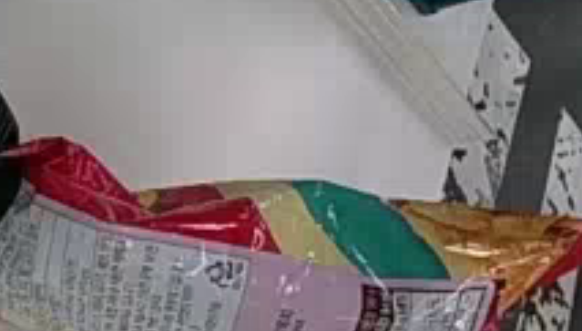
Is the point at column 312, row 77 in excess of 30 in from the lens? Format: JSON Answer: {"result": false}
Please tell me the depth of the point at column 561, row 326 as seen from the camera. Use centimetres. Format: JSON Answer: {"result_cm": 257.3}
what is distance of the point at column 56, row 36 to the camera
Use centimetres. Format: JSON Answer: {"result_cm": 33.3}
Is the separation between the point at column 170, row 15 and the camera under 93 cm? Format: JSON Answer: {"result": true}
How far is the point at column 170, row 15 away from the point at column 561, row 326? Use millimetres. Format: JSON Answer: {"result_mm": 2578}
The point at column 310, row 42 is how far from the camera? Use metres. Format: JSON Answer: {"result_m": 0.487}
